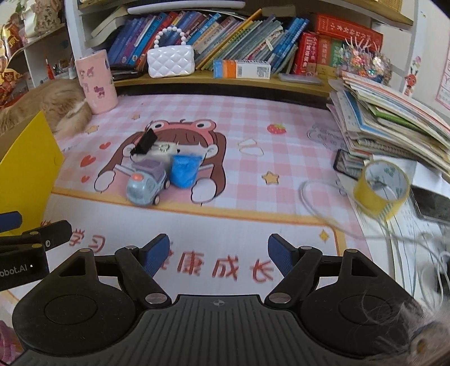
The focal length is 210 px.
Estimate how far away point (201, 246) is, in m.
0.225
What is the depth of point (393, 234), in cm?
20.8
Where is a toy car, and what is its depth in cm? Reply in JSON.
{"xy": [149, 179], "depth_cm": 24.5}
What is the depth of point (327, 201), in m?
0.262
